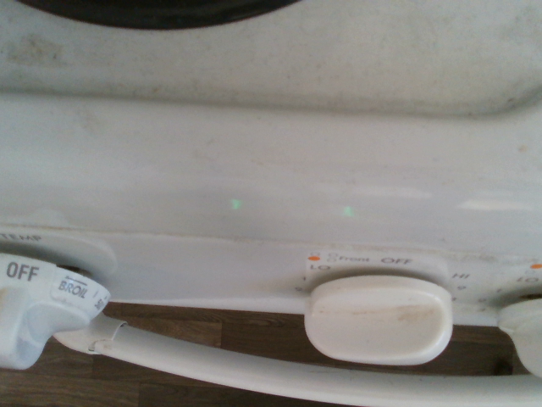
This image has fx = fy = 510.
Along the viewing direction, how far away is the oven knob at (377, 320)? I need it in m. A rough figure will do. 0.18 meters from the camera.
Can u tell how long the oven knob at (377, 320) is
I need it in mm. close to 50 millimeters
